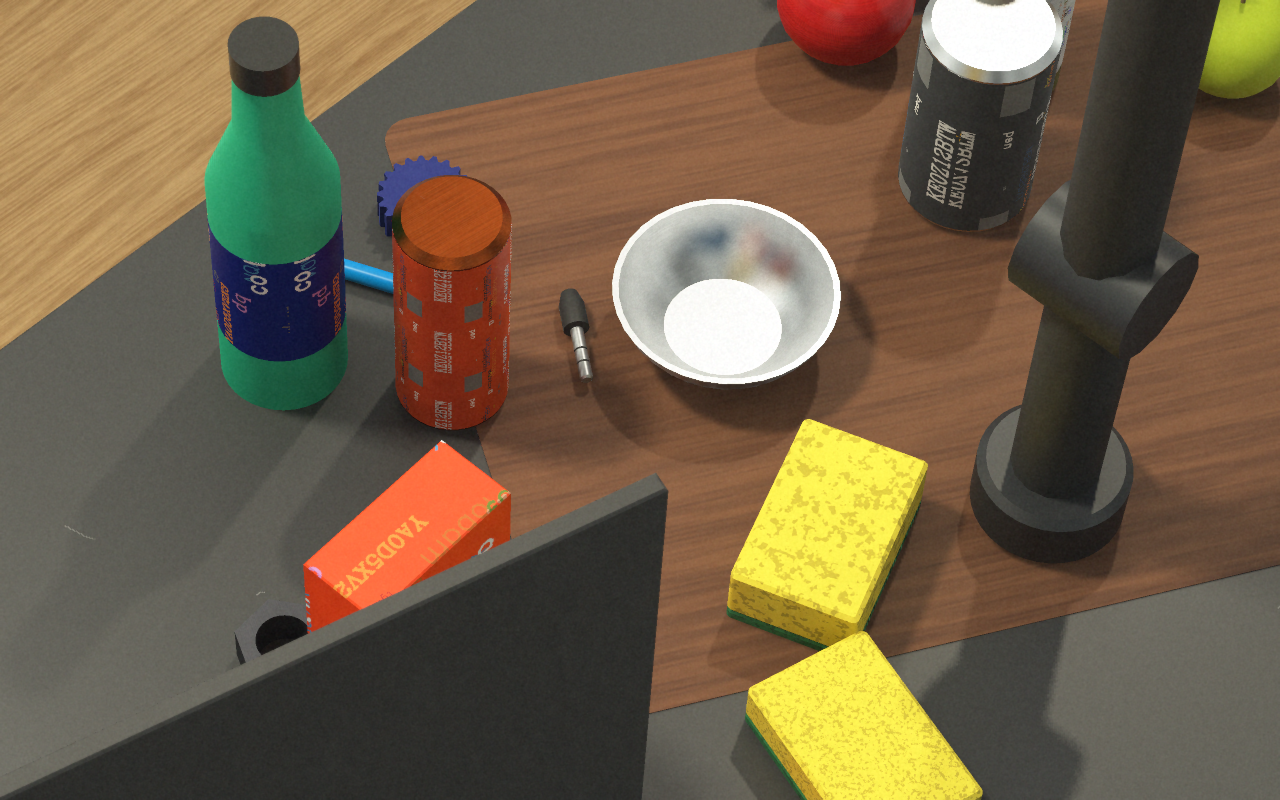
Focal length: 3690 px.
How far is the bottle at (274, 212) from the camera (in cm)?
160.9
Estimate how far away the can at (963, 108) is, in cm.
175.1
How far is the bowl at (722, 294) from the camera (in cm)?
173.9
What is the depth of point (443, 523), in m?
1.486
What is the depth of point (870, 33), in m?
1.819
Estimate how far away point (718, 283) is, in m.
1.775
